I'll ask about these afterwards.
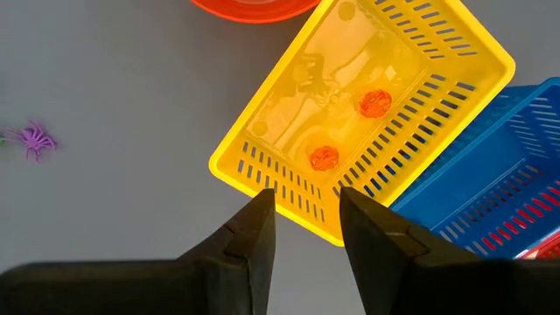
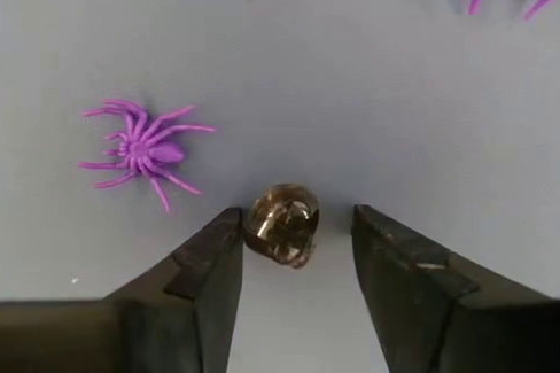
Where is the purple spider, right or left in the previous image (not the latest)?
left
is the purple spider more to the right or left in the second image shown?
left
